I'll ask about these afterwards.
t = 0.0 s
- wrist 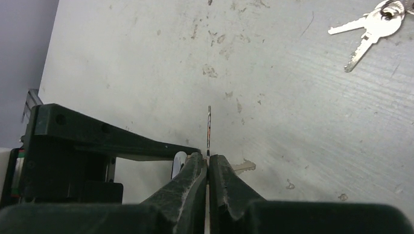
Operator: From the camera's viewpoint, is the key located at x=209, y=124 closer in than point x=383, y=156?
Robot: nope
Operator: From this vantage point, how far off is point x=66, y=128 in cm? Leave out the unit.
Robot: 17.8
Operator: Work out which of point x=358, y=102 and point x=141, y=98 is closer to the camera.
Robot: point x=358, y=102
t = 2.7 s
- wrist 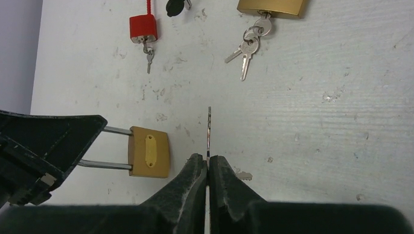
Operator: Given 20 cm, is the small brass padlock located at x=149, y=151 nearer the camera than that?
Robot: nope
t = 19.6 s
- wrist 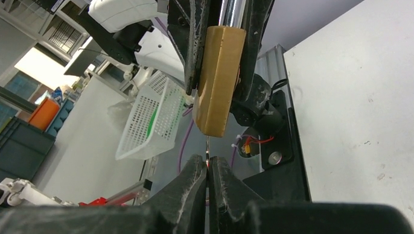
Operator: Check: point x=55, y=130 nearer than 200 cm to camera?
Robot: nope
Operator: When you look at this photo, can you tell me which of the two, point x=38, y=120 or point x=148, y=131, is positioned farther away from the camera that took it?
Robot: point x=38, y=120
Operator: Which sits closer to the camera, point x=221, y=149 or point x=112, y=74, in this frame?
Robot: point x=221, y=149
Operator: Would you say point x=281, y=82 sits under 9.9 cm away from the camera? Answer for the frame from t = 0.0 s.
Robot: nope
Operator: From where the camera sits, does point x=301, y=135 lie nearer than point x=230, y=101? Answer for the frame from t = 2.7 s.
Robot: yep
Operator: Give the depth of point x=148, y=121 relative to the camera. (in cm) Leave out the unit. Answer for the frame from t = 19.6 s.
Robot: 105.7
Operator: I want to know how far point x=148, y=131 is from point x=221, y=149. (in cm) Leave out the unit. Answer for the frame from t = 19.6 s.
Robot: 44.9
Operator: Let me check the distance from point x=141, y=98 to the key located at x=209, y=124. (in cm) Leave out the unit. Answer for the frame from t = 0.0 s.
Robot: 11.9
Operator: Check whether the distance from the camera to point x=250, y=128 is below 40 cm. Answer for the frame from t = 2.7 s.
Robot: yep
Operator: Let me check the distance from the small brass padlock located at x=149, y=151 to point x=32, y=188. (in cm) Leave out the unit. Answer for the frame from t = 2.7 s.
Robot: 12.9
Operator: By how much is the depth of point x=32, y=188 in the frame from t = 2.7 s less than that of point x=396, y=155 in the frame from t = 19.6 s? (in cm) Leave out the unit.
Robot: 17.4
